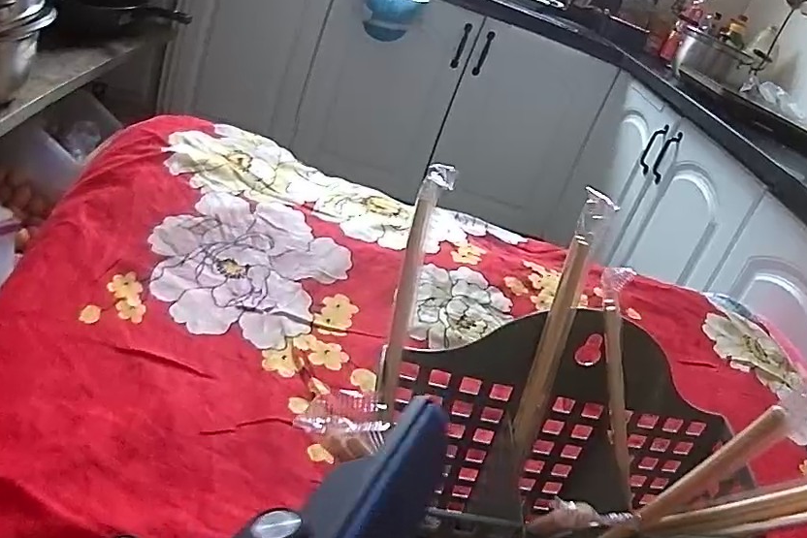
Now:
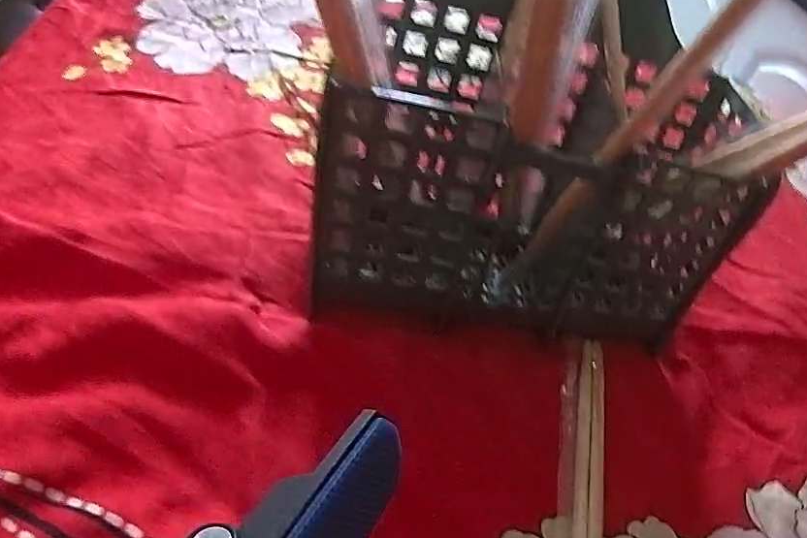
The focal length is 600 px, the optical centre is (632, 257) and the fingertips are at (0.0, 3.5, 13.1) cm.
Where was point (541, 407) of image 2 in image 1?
out of view
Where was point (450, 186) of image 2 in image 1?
out of view
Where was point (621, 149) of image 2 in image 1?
[626, 535]
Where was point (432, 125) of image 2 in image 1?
[459, 528]
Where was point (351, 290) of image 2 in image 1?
out of view
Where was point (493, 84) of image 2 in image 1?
[505, 443]
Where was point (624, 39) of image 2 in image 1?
[627, 396]
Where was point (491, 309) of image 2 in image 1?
out of view
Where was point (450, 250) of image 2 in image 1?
out of view
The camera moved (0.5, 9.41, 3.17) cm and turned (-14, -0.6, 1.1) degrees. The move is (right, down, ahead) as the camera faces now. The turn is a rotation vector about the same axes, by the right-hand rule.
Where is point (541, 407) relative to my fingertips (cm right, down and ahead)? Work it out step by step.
Same point in image 1: out of view, so can't triangulate
Depth by eye: about 23.7 cm
Right of the camera: about -3.7 cm
Down from the camera: about 6.1 cm
From the fingertips = (right, down, depth) - fingertips = (-3.7, 6.1, 23.7) - (0.0, 3.5, 13.1) = (-3.7, 2.6, 10.6) cm
If I closed now, would that point be between the fingertips? no
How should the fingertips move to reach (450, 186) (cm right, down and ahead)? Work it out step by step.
Same point in image 1: out of view, so can't triangulate
Depth by eye: about 20.7 cm
Right of the camera: about -6.5 cm
Down from the camera: about -2.5 cm
From the fingertips = (right, down, depth) - fingertips = (-6.5, -2.5, 20.7) - (0.0, 3.5, 13.1) = (-6.5, -6.0, 7.6) cm
If I closed now, would that point be between the fingertips? no
